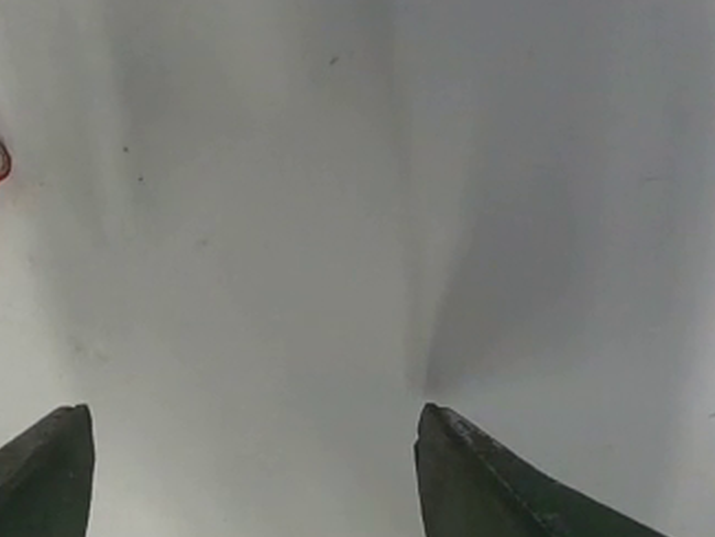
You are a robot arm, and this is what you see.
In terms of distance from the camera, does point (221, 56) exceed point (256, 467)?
No
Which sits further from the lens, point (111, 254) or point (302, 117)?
Point (111, 254)
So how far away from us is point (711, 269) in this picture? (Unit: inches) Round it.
~5 inches
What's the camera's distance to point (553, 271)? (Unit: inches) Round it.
~6 inches
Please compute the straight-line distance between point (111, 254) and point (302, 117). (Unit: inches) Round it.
~2 inches
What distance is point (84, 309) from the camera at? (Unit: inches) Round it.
~7 inches
